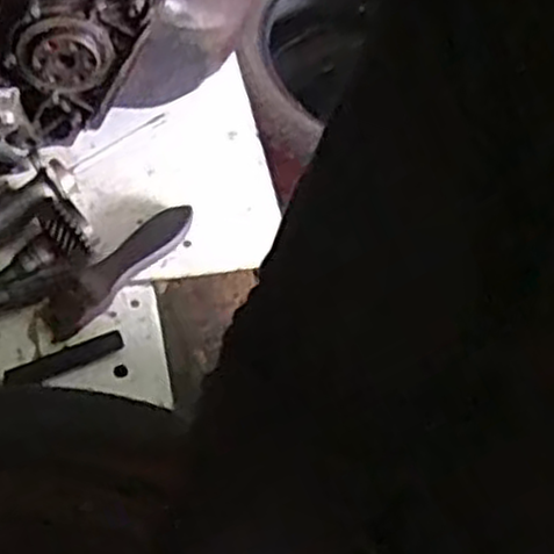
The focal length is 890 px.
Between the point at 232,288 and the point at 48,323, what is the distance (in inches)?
6.95

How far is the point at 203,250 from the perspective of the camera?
33.40 inches

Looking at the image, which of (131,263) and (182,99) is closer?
(131,263)

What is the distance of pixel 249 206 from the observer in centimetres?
87.8

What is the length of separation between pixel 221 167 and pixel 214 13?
5.99 inches

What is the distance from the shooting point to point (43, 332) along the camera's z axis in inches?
29.83

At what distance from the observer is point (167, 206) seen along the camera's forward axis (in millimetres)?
877

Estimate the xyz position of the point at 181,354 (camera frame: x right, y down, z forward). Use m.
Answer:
(-0.086, 0.070, 0.787)

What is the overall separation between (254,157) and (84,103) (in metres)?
0.18

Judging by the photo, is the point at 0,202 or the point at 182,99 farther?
the point at 182,99

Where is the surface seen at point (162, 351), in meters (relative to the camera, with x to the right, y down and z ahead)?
(-0.103, 0.066, 0.785)

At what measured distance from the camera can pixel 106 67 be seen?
2.592ft

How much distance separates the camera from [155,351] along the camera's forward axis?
783 millimetres

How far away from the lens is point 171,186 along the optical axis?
2.913ft

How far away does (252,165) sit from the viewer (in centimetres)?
90.2

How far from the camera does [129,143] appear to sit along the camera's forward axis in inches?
34.78

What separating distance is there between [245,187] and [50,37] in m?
0.24

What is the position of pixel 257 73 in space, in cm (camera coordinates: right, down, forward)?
(-2.6, -24.7, 109.9)

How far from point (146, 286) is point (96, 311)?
0.181 feet

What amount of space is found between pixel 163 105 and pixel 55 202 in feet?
0.53
